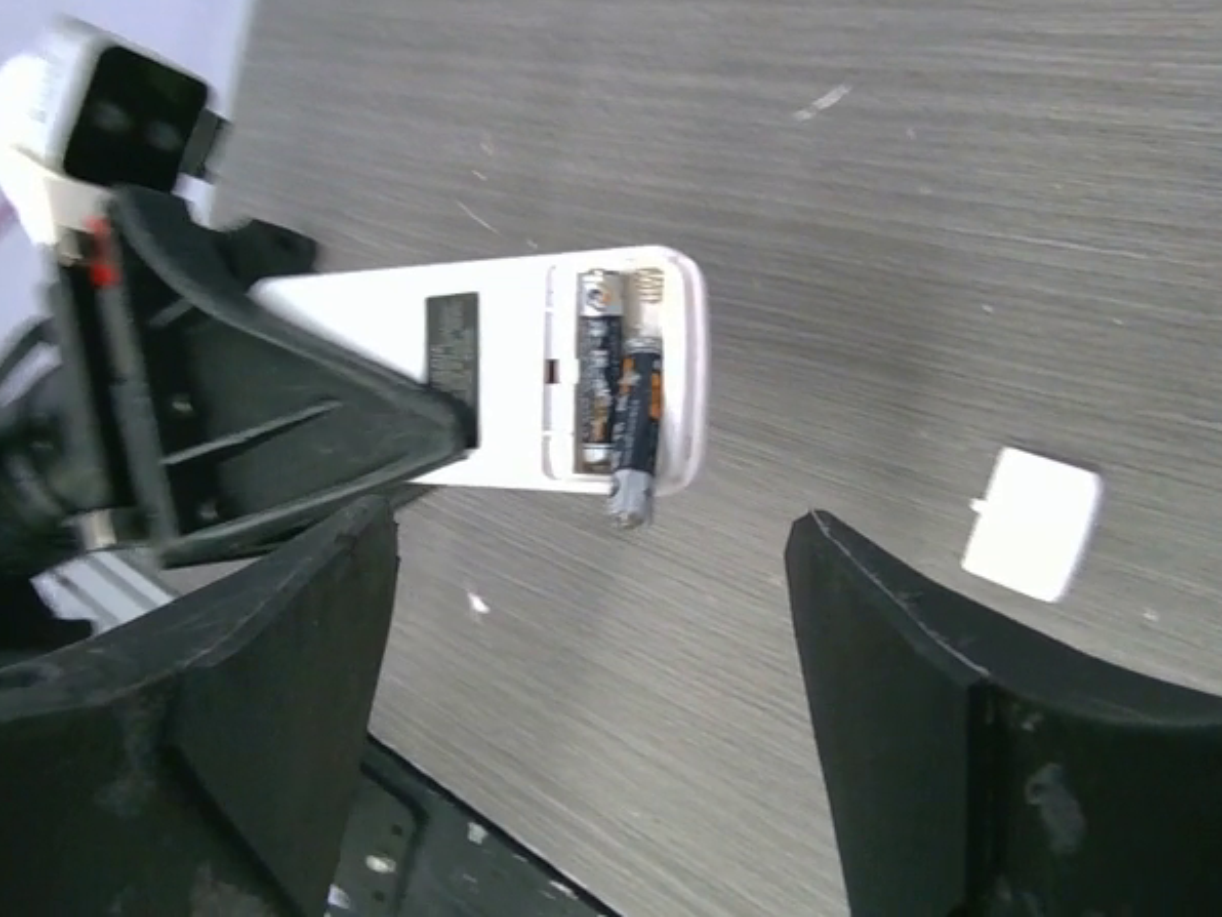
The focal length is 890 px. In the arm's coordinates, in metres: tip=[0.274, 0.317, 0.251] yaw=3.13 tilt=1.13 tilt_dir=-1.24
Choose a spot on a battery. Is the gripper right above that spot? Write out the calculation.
Battery: at (599, 282)
Where the gripper would land: (952, 542)
Offset right in the image ≈ -0.021 m
Offset up in the image ≈ 0.054 m
Image right, in the arm's axes = (cos(yaw), sin(yaw)) = (cos(3.13), sin(3.13)) = (-1.000, 0.012)
Image up, in the arm's axes = (-sin(yaw), cos(yaw)) = (-0.012, -1.000)
Move = offset right × image right + offset up × image up = -0.021 × (-1.000, 0.012) + 0.054 × (-0.012, -1.000) = (0.020, -0.054) m
New position = tip + move = (0.274, 0.317) + (0.020, -0.054) = (0.294, 0.263) m
Distance to move = √(0.020² + (-0.054)²) = 0.058 m
Lined up (within 0.02 m)? 0.058 ≥ 0.02, so no
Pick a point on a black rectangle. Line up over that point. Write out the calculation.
Black rectangle: at (454, 347)
Where the gripper would land: (952, 542)
Offset right in the image ≈ -0.060 m
Offset up in the image ≈ 0.043 m
Image right, in the arm's axes = (cos(yaw), sin(yaw)) = (cos(3.13), sin(3.13)) = (-1.000, 0.012)
Image up, in the arm's axes = (-sin(yaw), cos(yaw)) = (-0.012, -1.000)
Move = offset right × image right + offset up × image up = -0.060 × (-1.000, 0.012) + 0.043 × (-0.012, -1.000) = (0.059, -0.044) m
New position = tip + move = (0.274, 0.317) + (0.059, -0.044) = (0.333, 0.273) m
Distance to move = √(0.059² + (-0.044)²) = 0.074 m
Lined up already (within 0.02 m)? 0.074 ≥ 0.02, so no
